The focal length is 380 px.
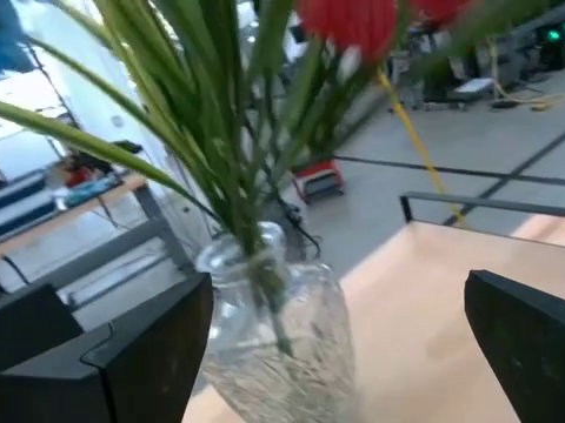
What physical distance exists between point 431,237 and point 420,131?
3427mm

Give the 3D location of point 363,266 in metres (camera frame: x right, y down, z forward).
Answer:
(0.074, 0.050, 0.344)

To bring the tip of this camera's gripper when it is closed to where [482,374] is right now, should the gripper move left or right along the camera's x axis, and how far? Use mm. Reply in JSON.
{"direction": "right", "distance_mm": 96}

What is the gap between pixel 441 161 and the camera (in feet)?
9.016

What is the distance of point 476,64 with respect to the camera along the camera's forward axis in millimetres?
3592

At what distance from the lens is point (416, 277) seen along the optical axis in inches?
11.80

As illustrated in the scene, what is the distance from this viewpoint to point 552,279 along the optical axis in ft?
0.793

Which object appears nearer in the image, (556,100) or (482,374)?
(482,374)

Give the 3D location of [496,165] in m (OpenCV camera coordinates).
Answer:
(1.378, -0.300, 2.385)

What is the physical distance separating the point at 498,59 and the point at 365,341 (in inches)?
154.40

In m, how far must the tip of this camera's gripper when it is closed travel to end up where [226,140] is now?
0.069

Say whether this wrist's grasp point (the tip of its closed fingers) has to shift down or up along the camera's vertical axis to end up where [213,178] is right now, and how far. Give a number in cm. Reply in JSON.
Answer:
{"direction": "up", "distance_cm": 3.3}

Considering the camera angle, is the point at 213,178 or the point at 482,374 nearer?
the point at 213,178

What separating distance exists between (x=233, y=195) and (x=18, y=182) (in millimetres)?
2374

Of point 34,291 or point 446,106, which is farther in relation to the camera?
point 446,106

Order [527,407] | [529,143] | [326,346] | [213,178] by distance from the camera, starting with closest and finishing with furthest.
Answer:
[527,407]
[213,178]
[326,346]
[529,143]

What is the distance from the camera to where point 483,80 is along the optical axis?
11.665 feet

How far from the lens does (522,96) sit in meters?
3.199

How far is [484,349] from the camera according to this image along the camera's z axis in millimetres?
93

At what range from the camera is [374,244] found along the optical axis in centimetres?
214.2

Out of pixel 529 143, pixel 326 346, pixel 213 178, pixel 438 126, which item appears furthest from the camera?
pixel 438 126

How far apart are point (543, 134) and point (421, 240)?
9.100ft

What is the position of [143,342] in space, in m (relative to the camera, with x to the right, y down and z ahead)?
(-0.025, 0.024, 0.070)

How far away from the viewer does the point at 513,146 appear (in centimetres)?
251.6

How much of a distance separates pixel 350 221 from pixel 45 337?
190.8 cm

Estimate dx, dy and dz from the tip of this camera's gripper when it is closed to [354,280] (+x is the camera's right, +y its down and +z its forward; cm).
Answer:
(4.8, 4.0, 22.1)

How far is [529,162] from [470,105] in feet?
4.915
